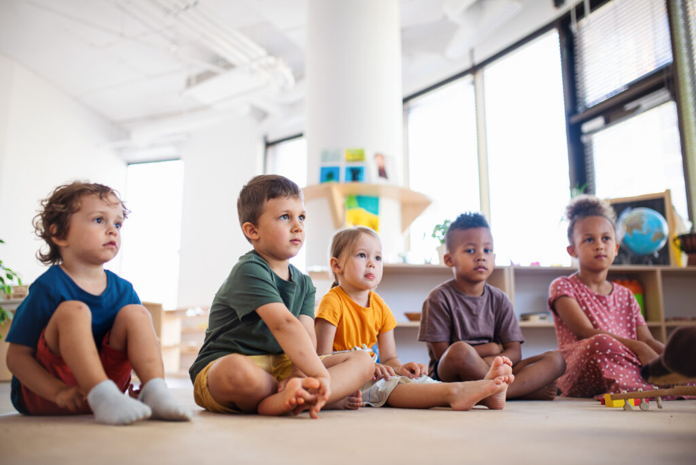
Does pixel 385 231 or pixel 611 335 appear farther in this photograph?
pixel 385 231

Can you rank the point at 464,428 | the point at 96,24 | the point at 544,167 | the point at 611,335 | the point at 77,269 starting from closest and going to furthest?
the point at 464,428 < the point at 77,269 < the point at 611,335 < the point at 544,167 < the point at 96,24

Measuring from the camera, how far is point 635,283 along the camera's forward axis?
3.09 m

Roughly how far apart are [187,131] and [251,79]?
202 centimetres

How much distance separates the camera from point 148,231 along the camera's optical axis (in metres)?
7.64

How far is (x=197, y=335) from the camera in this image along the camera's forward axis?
663cm

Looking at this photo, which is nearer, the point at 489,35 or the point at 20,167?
the point at 489,35

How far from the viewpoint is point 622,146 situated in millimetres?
4043

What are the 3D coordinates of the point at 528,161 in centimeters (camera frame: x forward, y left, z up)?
(484, -158, 62)

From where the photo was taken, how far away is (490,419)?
121cm

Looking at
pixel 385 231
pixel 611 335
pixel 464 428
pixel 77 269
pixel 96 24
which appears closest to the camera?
pixel 464 428

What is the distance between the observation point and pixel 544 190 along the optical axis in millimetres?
4656

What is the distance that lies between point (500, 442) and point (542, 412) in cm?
66

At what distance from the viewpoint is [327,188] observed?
3.52 meters

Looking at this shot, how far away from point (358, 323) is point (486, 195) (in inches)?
143

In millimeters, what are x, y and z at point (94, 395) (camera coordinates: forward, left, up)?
(1062, 487, -311)

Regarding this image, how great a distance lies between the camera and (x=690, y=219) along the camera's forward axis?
3.41 meters

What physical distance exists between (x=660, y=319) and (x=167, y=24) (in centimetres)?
495

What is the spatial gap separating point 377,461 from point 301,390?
448mm

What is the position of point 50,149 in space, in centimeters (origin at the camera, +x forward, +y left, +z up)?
(667, 358, 100)

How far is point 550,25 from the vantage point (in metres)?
4.61

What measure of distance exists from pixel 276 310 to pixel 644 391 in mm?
889

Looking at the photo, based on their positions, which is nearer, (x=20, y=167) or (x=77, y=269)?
(x=77, y=269)
